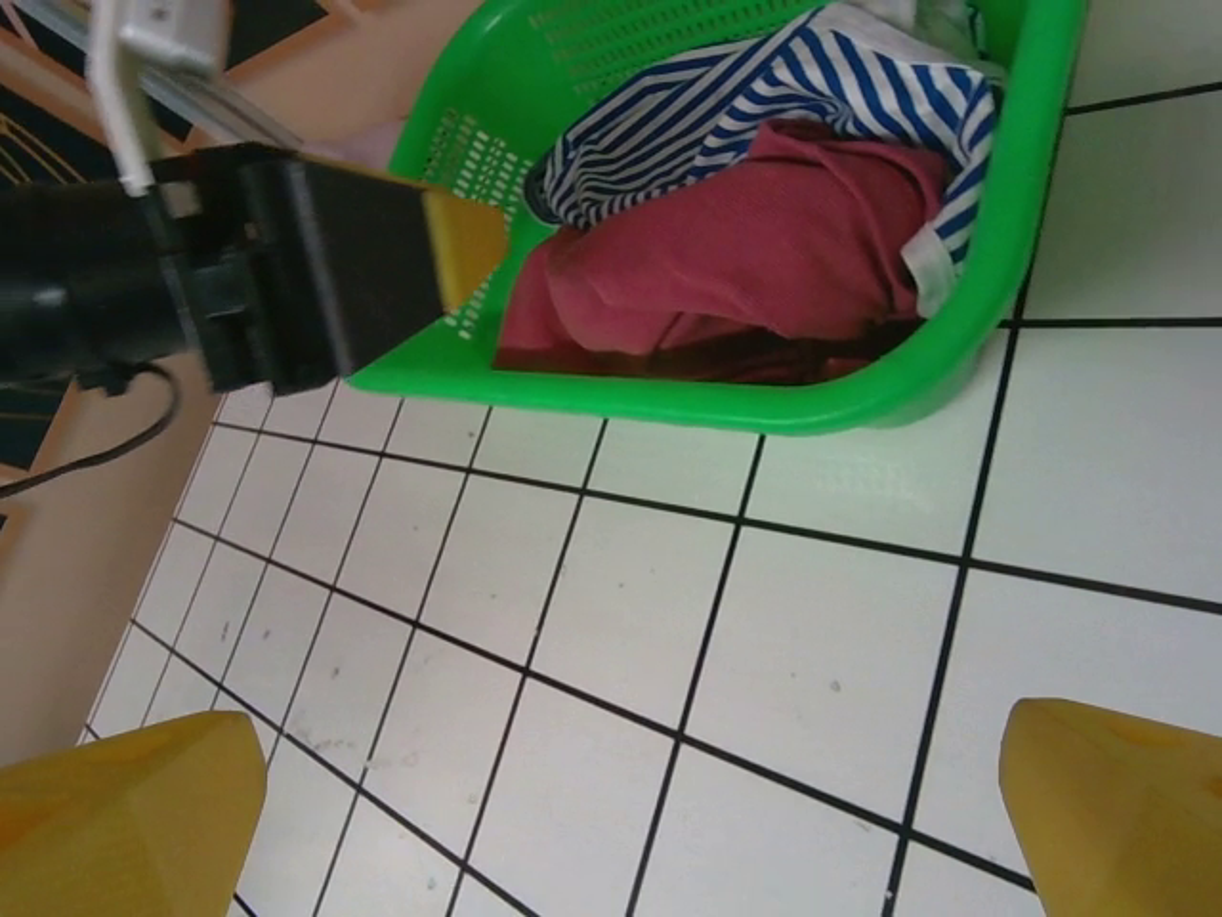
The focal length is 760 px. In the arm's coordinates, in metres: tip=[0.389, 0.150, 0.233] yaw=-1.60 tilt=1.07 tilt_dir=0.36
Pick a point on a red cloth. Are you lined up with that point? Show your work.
Red cloth: pixel (745, 276)
Spot straight below the gripper: (998, 816)
Gap right in the image ≈ -0.023 m
Gap up in the image ≈ 0.170 m
Image right, in the arm's axes = (cos(yaw), sin(yaw)) = (cos(-1.60), sin(-1.60)) = (-0.029, -1.000)
Image up, in the arm's axes = (-sin(yaw), cos(yaw)) = (1.000, -0.029)
Move = gap right * image right + gap up * image up = -0.023 * (-0.029, -1.000) + 0.170 * (1.000, -0.029) = (0.171, 0.018) m
New position = tip + move = (0.389, 0.150) + (0.171, 0.018) = (0.560, 0.168) m
Distance to move = sqrt(0.171^2 + 0.018^2) = 0.172 m
Lined up (within 0.02 m)? 0.172 >= 0.02, so no
